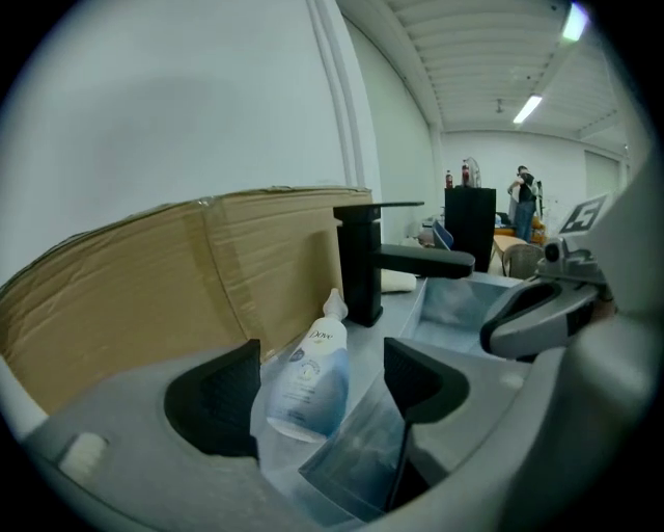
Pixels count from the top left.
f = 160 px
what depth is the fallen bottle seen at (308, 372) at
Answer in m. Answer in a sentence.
The camera sees the fallen bottle seen at (308, 372) at a depth of 0.116 metres.
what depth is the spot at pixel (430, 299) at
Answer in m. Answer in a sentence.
The camera sees the spot at pixel (430, 299) at a depth of 0.352 metres.
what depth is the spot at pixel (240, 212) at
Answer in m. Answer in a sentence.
The camera sees the spot at pixel (240, 212) at a depth of 0.139 metres.
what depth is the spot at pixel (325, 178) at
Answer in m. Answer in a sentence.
The camera sees the spot at pixel (325, 178) at a depth of 0.265 metres.
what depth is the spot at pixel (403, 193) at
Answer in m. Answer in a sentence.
The camera sees the spot at pixel (403, 193) at a depth of 1.218 metres.
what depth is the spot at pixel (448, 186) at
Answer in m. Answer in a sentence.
The camera sees the spot at pixel (448, 186) at a depth of 1.060 metres.
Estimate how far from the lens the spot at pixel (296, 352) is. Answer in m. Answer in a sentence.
In camera coordinates, the spot at pixel (296, 352) has a depth of 0.141 metres.
